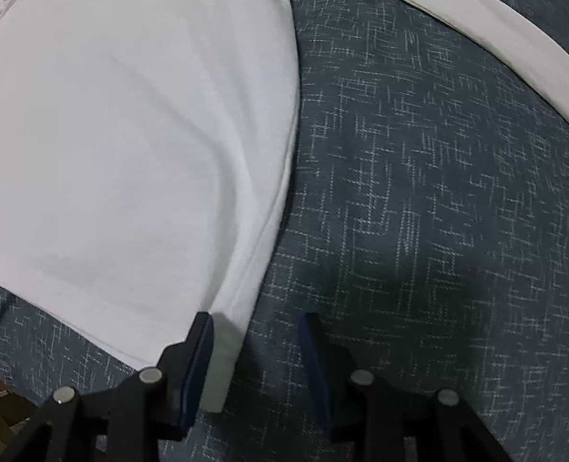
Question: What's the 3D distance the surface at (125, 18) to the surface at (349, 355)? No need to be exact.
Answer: ~29 cm

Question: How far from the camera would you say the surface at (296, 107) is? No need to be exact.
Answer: ~16 cm

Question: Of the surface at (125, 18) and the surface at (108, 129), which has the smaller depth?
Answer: The surface at (108, 129)

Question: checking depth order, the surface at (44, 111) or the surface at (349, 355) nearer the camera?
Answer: The surface at (349, 355)

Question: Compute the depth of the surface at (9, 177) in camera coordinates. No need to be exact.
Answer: ~15 cm

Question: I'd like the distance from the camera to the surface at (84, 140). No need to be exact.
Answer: ~16 cm

